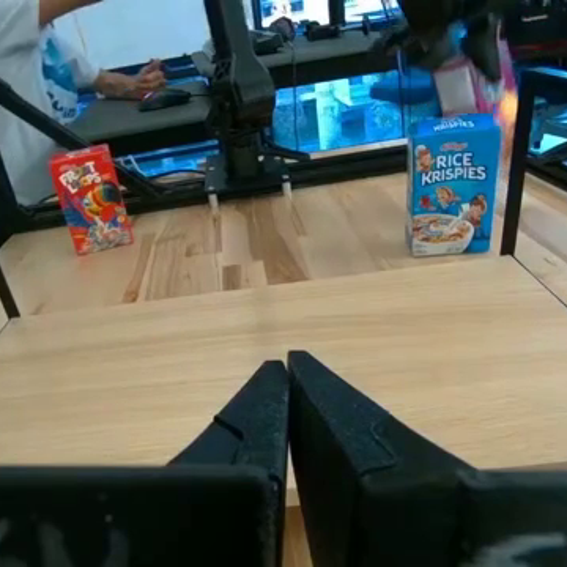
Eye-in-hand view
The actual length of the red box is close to 12 cm.
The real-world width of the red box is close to 7 cm.
